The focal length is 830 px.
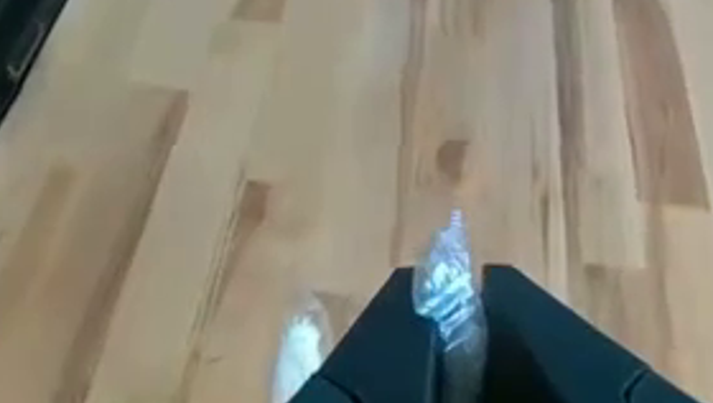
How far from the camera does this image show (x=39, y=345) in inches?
14.94

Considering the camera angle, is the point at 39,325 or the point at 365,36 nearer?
the point at 39,325

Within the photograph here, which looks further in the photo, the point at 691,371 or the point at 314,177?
the point at 314,177

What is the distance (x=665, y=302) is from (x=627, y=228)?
4.8 cm

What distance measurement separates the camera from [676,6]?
584 millimetres

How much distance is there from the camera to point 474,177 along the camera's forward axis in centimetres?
46.6

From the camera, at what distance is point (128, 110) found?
469 mm

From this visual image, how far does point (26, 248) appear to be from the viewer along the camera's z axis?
408 millimetres

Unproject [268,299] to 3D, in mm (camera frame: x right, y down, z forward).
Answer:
(-42, 47, 406)

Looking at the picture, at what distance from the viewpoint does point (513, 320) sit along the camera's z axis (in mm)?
87

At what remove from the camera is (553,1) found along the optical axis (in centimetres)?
57.1

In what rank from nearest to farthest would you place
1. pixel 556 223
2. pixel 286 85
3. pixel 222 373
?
1. pixel 222 373
2. pixel 556 223
3. pixel 286 85

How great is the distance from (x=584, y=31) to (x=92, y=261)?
352 mm

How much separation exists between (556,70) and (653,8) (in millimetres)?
111

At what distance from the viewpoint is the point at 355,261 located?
425 mm

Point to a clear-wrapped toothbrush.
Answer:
(444,292)

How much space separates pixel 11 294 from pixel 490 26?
337 mm

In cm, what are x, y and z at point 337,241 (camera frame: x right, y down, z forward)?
(-0.9, 2.0, 43.1)
